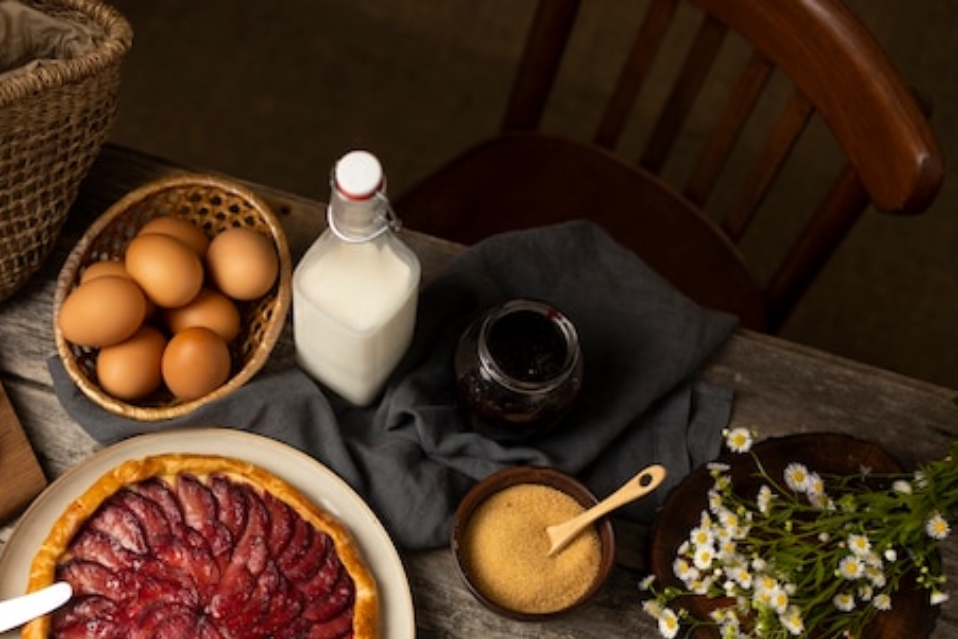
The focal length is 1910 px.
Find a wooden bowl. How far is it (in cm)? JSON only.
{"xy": [878, 633], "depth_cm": 125.2}
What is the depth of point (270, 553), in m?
1.26
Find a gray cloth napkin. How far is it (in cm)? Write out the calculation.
Pixel: (419, 395)
Opposite edges: (100, 440), (725, 338)
Size in pixels = √((725 - 100)² + (440 - 338)²) = 633 px
Actual size ≈ 43.5 cm
Depth = focal length × actual size / size in pixels = 1910 × 43.5 / 633 = 131.3 cm
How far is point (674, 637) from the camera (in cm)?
127.3
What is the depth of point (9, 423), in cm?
131.6
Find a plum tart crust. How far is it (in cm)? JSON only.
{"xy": [204, 633], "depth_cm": 125.3}
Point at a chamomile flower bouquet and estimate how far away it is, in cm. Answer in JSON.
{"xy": [801, 572], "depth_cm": 123.0}
